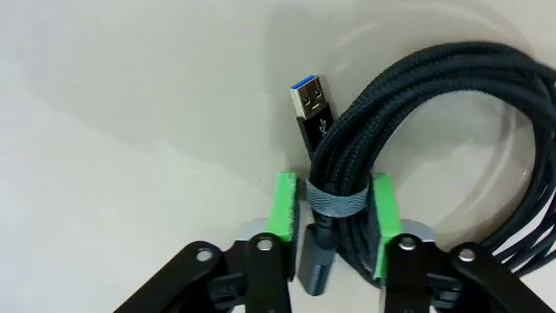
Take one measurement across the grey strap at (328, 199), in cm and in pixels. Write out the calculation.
Real size ≈ 2.3 cm
Endpoints: (307, 197), (365, 204)
Size in pixels = √((365 − 307)² + (204 − 197)²) = 58 px
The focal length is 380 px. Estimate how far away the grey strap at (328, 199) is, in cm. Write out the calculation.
Distance from the camera = focal length × real size / size in pixels = 380 × 2.3 / 58 = 15.1 cm
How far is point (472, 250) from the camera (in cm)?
9.8
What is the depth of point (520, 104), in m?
0.14
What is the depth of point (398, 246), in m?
0.10
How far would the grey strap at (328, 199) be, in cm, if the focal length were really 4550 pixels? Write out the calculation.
Distance from the camera = focal length × real size / size in pixels = 4550 × 2.3 / 58 = 180.4 cm
